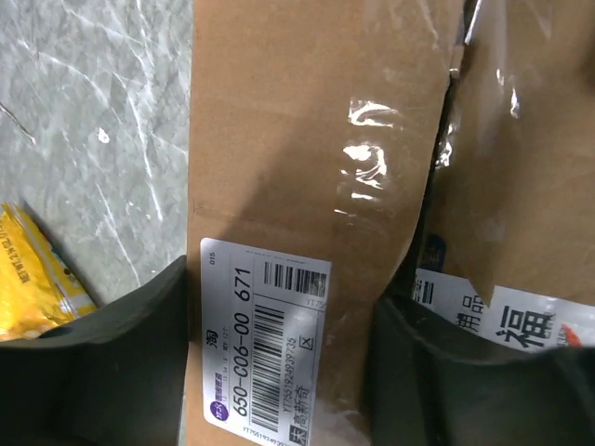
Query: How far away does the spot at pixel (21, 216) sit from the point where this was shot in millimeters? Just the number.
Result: 275
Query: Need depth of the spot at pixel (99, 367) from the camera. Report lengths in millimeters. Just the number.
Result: 60
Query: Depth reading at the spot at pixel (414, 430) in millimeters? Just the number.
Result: 70
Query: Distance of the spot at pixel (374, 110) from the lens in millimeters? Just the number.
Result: 94
